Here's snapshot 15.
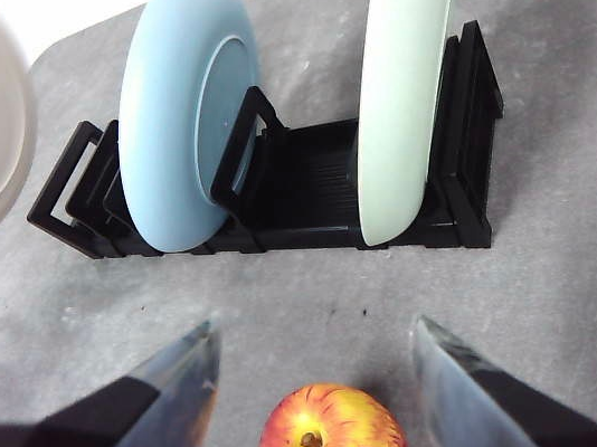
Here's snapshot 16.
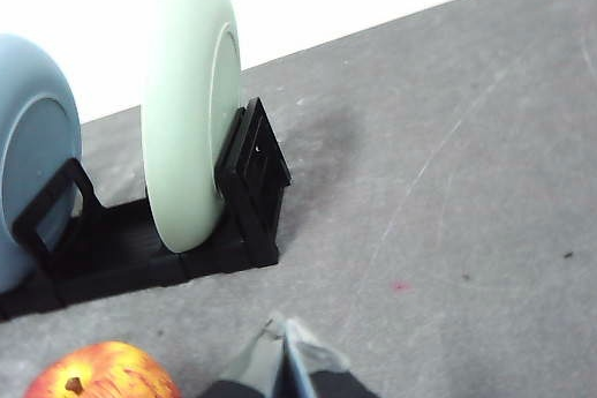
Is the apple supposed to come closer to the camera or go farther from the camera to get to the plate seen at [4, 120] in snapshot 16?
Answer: farther
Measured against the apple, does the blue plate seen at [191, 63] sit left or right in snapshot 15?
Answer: left
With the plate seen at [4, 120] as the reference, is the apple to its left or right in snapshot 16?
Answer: right
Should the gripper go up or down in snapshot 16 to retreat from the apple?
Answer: up
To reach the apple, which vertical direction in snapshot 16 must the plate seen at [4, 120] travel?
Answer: down
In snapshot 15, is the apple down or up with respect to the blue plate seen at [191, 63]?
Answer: down
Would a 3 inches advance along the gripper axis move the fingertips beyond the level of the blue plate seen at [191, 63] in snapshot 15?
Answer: no
